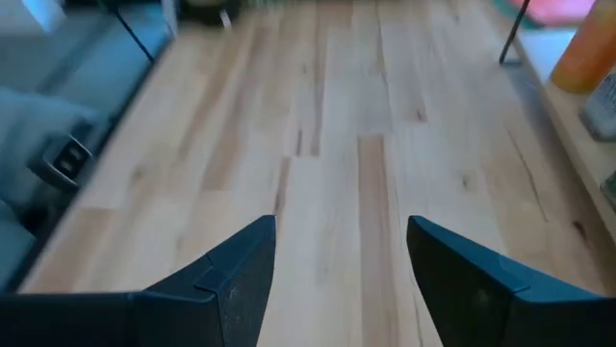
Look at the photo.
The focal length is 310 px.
Which way, and how far, should the hand shift sideways to be centered on the orange jar @ [587, 48] in m?

0.257 right

How far does the hand have to reach forward to get level with the orange jar @ [587, 48] in m?

0.233

up/down in my cam frame to face the orange jar @ [587, 48]

up

